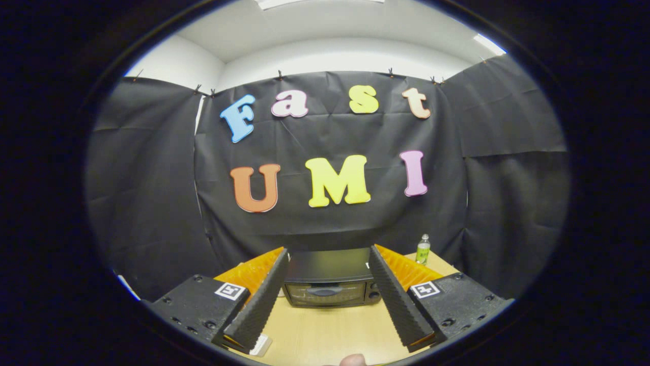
(1) I want to know how far the small green-labelled plastic bottle at (423, 249) is from the camera. I need it in inches. Leave out the unit.
Solution: 23.3
(2) I want to know how far the black toaster oven at (329, 279) is from the camera. I need it in inches. Leave out the unit.
Solution: 16.7
(3) I want to know how far the point at (453, 104) is from the camera. I need it in inches. Leave out the unit.
Solution: 34.9
(4) I want to know how far the point at (234, 141) is from the camera. I need it in inches. Leave out the unit.
Solution: 37.5
(5) I want to know how far the point at (468, 180) is from the camera. I need it in inches. Leave out the unit.
Solution: 33.7
